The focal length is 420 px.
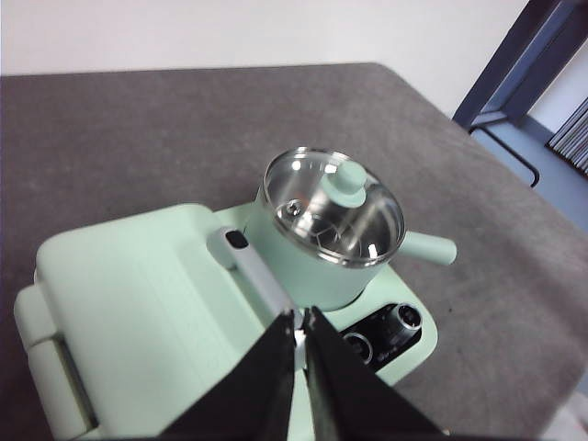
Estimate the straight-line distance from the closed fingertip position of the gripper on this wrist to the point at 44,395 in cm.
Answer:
27.4

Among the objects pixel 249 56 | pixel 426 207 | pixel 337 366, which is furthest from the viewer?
pixel 249 56

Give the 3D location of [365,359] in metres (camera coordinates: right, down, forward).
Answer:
(0.061, 0.131, 0.395)

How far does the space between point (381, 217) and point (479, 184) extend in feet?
1.620

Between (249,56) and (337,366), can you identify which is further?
(249,56)

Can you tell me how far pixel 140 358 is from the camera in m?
0.315

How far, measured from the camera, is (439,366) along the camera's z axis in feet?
1.686

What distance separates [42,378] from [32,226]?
214 mm

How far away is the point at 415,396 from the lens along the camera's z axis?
47.4cm

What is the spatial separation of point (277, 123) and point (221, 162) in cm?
16.8

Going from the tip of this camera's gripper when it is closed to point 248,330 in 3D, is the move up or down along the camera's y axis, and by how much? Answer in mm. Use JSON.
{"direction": "down", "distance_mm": 65}

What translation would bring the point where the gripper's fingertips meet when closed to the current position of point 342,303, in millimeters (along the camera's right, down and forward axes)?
(43, 58, 318)

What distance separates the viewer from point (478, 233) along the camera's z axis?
736 millimetres

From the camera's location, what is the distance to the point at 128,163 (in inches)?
22.24

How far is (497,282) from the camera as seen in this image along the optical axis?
2.172 feet

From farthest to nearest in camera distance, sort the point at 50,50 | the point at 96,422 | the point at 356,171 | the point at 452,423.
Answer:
the point at 50,50, the point at 452,423, the point at 356,171, the point at 96,422

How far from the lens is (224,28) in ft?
2.497

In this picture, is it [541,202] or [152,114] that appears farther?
[541,202]

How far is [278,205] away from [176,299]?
4.97 inches

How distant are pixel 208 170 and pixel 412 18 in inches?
30.19

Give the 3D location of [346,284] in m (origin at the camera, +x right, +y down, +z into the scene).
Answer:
(0.045, 0.062, 0.407)

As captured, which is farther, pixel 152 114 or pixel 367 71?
pixel 367 71

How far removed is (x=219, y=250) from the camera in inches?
15.12

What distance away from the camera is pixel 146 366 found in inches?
12.32

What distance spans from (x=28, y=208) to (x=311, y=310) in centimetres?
46.7

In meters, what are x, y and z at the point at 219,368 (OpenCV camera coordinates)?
(-0.064, 0.117, 0.329)

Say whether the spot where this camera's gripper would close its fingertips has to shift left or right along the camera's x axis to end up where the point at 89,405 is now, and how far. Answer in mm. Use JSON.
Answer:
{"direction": "left", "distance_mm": 153}
